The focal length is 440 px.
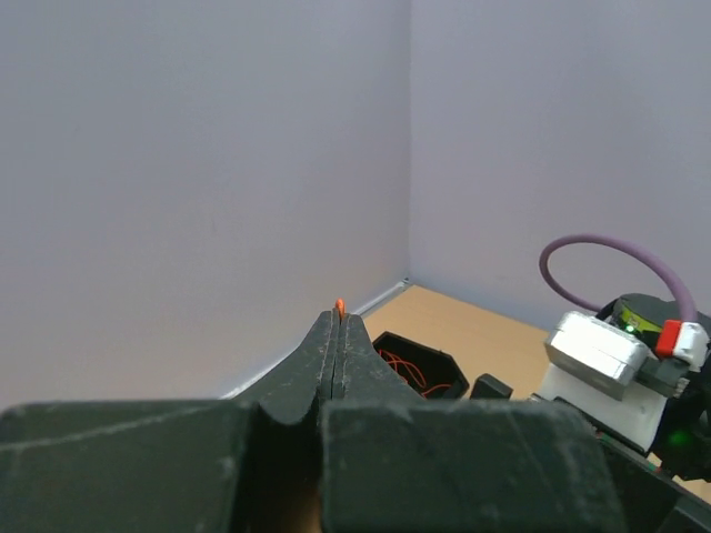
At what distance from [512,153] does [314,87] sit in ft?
1.36

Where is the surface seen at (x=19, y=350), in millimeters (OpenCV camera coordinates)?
(-422, 97, 535)

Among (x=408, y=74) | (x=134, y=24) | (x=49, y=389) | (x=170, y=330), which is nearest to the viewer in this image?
(x=134, y=24)

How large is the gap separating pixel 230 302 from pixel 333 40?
1.625 feet

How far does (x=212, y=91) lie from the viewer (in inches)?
24.53

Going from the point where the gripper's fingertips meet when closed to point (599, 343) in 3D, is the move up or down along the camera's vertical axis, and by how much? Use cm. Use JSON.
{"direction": "down", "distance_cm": 2.1}

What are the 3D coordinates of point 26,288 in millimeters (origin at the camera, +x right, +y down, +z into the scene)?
(-402, 19, 520)

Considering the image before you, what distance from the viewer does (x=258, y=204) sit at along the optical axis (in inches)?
29.36

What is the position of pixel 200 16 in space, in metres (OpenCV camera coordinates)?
(-0.212, -0.344, 0.576)

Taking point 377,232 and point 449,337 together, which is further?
point 377,232

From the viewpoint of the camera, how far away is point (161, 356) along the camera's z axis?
2.269ft

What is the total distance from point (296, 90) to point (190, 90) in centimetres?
19.3

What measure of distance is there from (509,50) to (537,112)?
127mm

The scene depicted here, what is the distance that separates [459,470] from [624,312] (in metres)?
0.28

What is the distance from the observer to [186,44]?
574 millimetres

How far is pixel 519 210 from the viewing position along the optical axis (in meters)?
0.92

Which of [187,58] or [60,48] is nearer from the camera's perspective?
[60,48]

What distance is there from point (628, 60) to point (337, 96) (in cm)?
49.0

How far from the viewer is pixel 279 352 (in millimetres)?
898

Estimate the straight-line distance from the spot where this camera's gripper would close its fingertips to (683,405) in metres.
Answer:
0.27

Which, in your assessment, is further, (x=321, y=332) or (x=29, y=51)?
(x=29, y=51)

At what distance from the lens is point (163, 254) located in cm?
64.2

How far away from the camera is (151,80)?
21.83 inches

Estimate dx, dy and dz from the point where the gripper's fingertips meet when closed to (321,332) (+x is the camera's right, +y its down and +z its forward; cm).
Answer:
(-0.4, 0.0, -3.0)

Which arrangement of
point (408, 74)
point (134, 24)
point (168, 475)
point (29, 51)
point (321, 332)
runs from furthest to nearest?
point (408, 74) → point (134, 24) → point (29, 51) → point (321, 332) → point (168, 475)

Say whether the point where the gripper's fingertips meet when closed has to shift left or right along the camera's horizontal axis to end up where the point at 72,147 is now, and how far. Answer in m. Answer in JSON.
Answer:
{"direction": "left", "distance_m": 0.333}

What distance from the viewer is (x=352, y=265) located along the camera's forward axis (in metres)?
1.00
